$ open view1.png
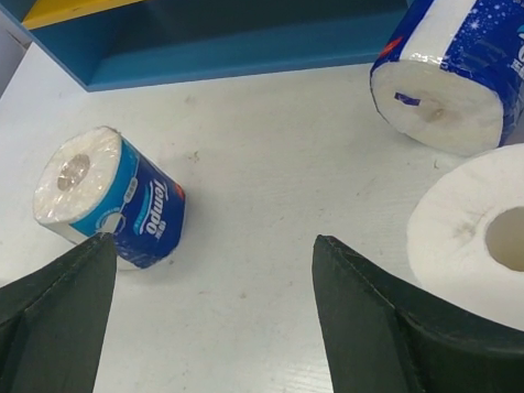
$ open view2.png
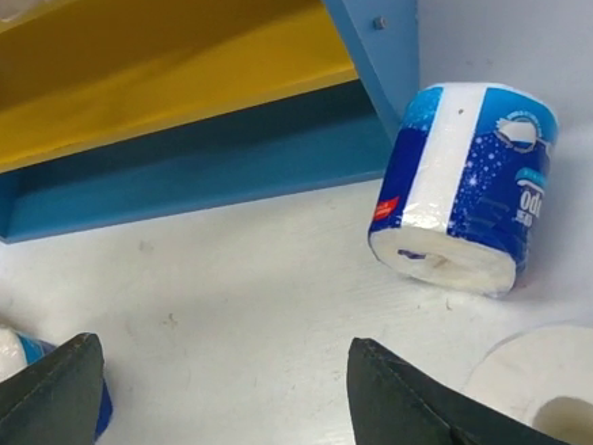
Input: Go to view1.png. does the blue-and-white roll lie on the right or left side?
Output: left
